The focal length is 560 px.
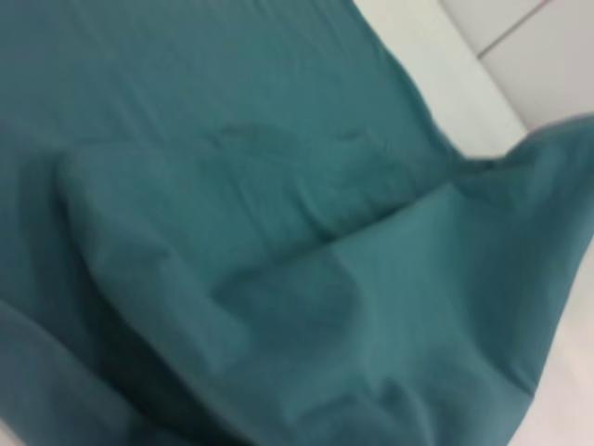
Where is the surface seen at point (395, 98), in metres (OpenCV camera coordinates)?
(0.101, -0.125, 0.551)

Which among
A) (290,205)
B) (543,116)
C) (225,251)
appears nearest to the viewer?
(225,251)

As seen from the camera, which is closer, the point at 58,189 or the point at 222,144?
the point at 58,189

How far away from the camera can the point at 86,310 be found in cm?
23.5

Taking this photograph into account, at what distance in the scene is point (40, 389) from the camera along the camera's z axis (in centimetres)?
20.6

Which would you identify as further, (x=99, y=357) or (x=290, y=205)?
(x=290, y=205)

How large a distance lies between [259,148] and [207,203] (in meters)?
0.07

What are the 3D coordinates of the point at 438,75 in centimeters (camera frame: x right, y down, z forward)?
(17.3, -17.8, 67.0)

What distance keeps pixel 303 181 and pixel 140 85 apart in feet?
0.40

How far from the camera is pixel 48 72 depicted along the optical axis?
28.4 cm

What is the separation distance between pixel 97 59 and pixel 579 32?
25.74 inches

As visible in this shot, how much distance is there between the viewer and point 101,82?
11.94 inches

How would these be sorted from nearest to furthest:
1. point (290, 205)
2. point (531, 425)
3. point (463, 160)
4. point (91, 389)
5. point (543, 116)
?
1. point (91, 389)
2. point (290, 205)
3. point (531, 425)
4. point (463, 160)
5. point (543, 116)

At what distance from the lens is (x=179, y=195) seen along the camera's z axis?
0.30m

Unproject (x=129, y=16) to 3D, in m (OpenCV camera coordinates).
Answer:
(-0.099, -0.128, 0.347)

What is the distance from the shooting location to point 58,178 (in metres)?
0.26

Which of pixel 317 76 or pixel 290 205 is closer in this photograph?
pixel 290 205

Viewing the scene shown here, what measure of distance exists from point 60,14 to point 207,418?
0.741ft

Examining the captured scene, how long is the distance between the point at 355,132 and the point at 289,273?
0.19 metres

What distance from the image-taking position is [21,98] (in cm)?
26.6

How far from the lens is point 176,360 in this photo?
9.56 inches

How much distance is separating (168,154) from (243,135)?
0.07 metres

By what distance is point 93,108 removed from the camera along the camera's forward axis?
29.1 centimetres
